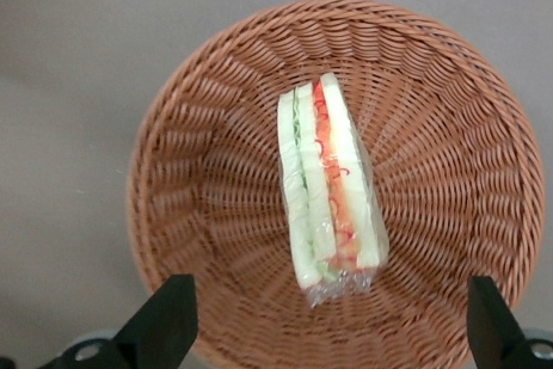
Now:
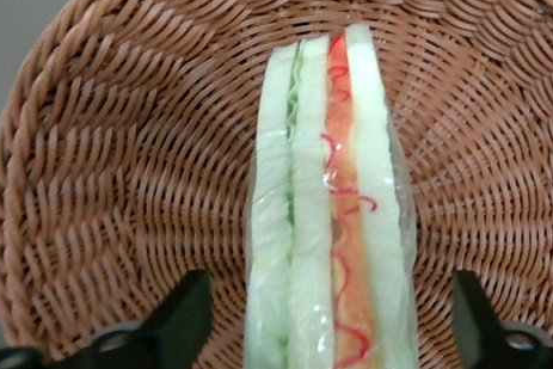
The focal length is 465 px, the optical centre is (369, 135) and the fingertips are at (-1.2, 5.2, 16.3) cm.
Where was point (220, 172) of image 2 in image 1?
[257, 176]
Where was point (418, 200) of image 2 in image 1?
[383, 173]
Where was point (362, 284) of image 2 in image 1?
[345, 209]
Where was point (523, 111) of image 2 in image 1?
[441, 108]
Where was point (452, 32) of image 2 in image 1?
[387, 67]
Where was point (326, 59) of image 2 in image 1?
[312, 97]
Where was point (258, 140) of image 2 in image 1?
[280, 149]
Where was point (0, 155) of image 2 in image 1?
[133, 182]
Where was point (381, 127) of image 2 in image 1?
[347, 130]
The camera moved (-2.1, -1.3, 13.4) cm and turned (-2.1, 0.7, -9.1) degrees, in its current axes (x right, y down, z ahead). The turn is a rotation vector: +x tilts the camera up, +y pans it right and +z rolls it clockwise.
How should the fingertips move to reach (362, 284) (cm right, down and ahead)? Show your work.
Match in image 1: (345, 209)
Lens distortion: small
With the camera's turn undone = (345, 209) rotated by (2.1, -0.7, 9.1) degrees = (329, 187)
Shift in y = 187 - 284 = -97 px
Pixels from centre = 187 - 135 = 52 px
Depth = (focal length × move down - pixels from centre × move ahead) / shift = (465 × (-1.3) - 52 × 13.4) / (-97) = (-604.5 - 696.8) / (-97) = -1301.3 / (-97) = 13.4 cm
Right of the camera = (x - centre x) × depth / focal length = (362 - 369) × 13.4 / 465 = -0.2 cm
Down from the camera = (y - centre y) × depth / focal length = (284 - 135) × 13.4 / 465 = 4.3 cm
From the fingertips = (right, down, depth) - fingertips = (-0.2, 4.3, 13.4) - (-1.2, 5.2, 16.3) = (1.0, -0.9, -2.9) cm
Is that point where the fingertips would close? maybe
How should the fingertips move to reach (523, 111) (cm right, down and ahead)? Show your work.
Match in image 1: (441, 108)
Lens distortion: small
With the camera's turn undone = (441, 108) rotated by (2.1, -0.7, 9.1) degrees = (440, 102)
Shift in x = 440 - 523 = -83 px
Pixels from centre = 440 - 369 = 71 px
Depth = (focal length × move right - pixels from centre × move ahead) / shift = (465 × (-2.1) - 71 × 13.4) / (-83) = (-976.5 - 951.4) / (-83) = -1927.9 / (-83) = 23.2 cm
Right of the camera = (x - centre x) × depth / focal length = (523 - 369) × 23.2 / 465 = 7.7 cm
Down from the camera = (y - centre y) × depth / focal length = (111 - 135) × 23.2 / 465 = -1.2 cm
From the fingertips = (right, down, depth) - fingertips = (7.7, -1.2, 23.2) - (-1.2, 5.2, 16.3) = (8.9, -6.4, 6.9) cm
Is that point where the fingertips would close? no
